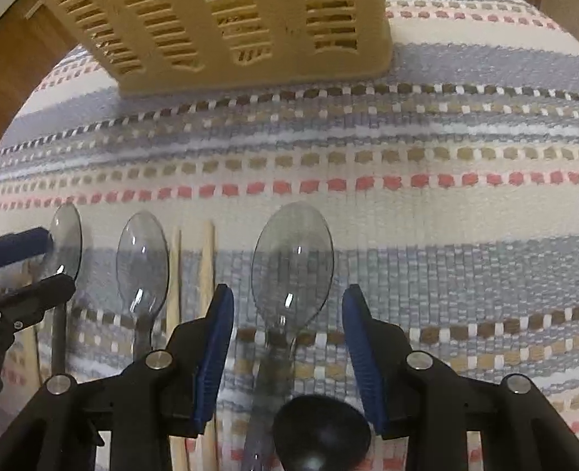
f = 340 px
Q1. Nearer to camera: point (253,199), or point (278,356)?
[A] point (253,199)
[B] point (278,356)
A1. B

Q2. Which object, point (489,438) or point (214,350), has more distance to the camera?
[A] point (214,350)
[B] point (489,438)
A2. A

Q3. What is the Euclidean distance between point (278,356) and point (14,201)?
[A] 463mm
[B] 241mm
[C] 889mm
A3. B

